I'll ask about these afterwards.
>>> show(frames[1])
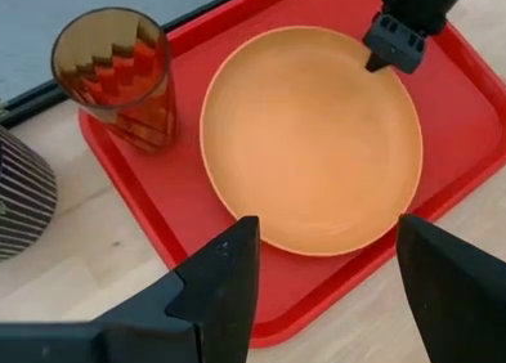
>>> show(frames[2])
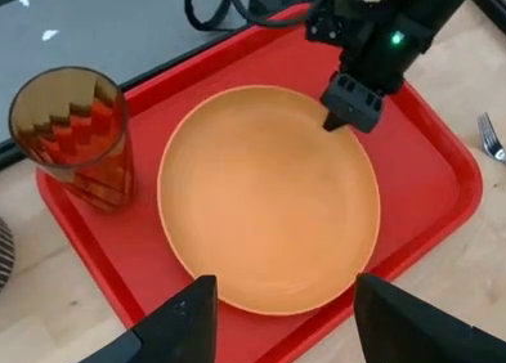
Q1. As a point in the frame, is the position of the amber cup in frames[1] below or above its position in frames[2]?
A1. Above

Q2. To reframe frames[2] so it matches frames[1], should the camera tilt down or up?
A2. Down

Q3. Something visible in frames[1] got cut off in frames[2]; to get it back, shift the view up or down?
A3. Down

